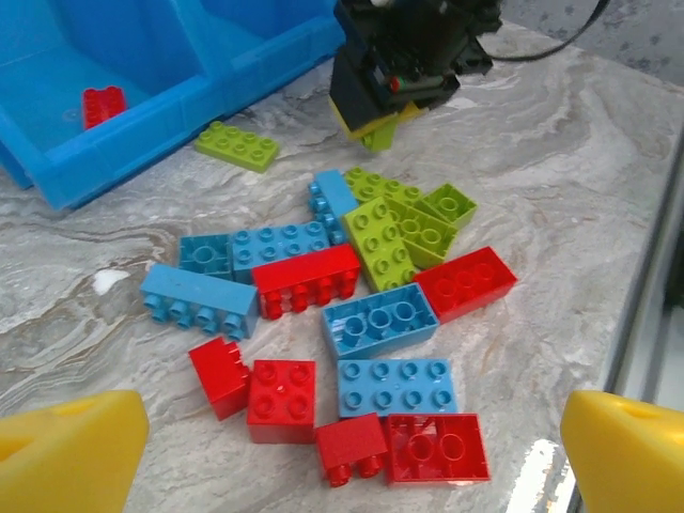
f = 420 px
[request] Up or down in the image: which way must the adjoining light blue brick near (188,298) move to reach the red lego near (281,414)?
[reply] Down.
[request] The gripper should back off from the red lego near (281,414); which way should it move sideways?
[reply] Right.
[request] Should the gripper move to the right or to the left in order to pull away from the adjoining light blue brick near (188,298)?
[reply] Right.
